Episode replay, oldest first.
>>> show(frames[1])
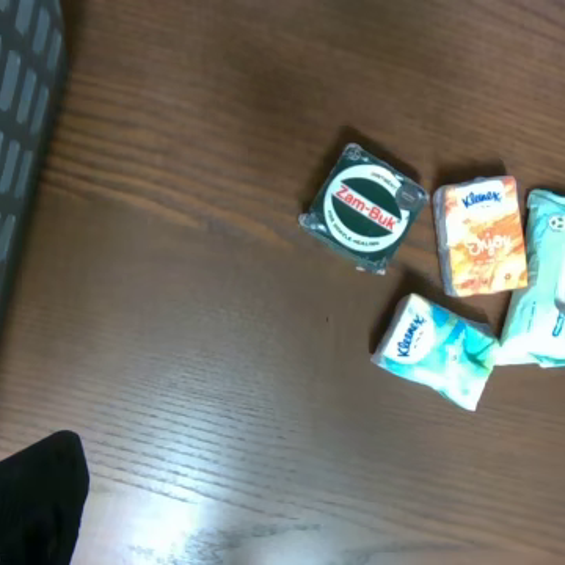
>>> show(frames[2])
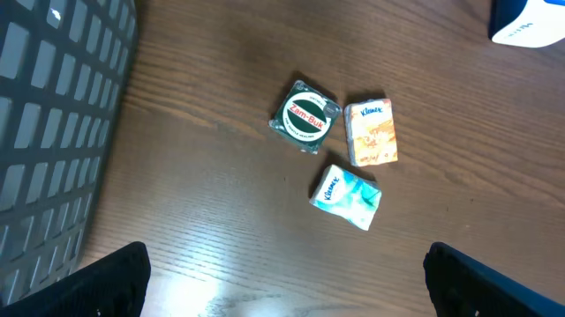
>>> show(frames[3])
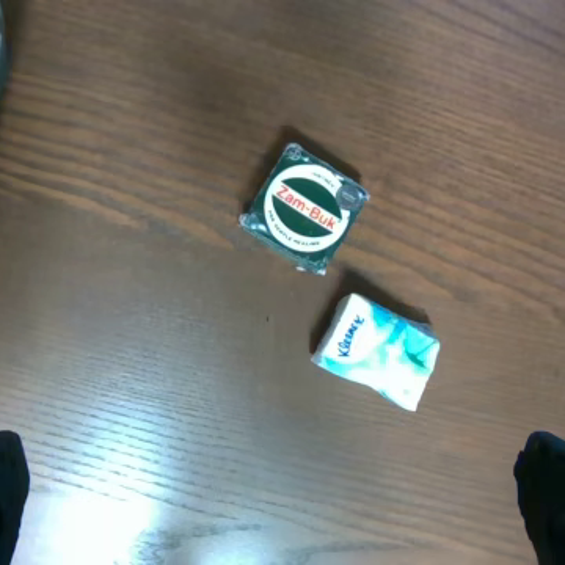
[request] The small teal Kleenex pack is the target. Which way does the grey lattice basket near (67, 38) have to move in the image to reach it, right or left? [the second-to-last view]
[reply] Right.
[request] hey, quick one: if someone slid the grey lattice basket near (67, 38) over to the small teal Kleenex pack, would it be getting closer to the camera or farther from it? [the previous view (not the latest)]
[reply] Farther.
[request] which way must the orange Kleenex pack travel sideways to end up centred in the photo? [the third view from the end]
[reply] Left.
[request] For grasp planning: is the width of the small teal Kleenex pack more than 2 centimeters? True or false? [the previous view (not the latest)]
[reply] True.
